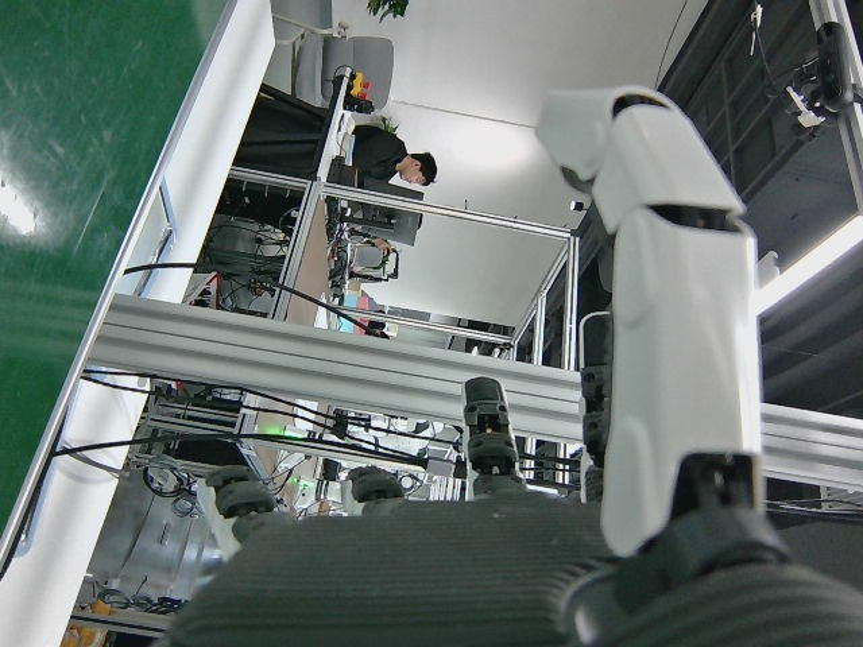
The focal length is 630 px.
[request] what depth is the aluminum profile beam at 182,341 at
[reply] ~21.1 inches
